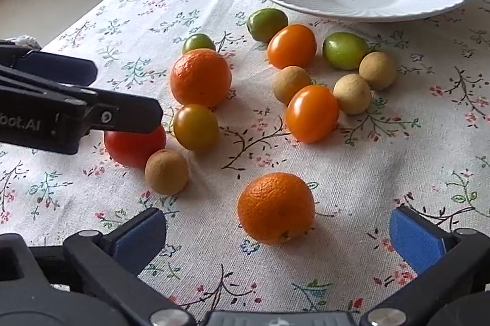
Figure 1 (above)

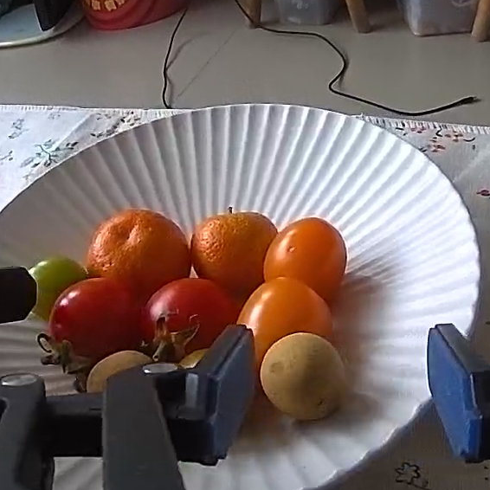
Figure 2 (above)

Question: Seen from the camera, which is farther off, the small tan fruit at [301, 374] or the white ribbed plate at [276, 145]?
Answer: the white ribbed plate

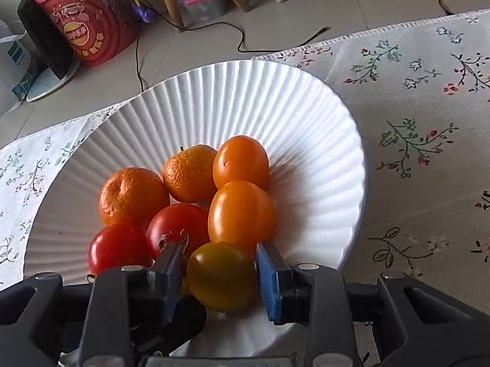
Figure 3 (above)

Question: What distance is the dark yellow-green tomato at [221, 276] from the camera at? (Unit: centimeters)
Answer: 14.2 centimeters

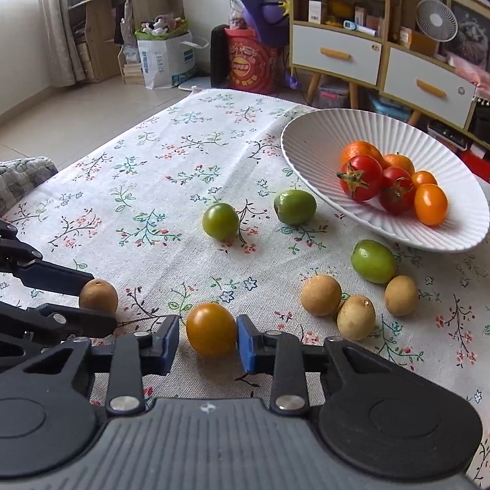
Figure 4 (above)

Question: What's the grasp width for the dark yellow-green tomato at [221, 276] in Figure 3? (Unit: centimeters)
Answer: 3.0 centimeters

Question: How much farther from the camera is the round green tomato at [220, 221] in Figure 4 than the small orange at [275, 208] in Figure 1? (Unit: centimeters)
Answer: 3.5 centimeters

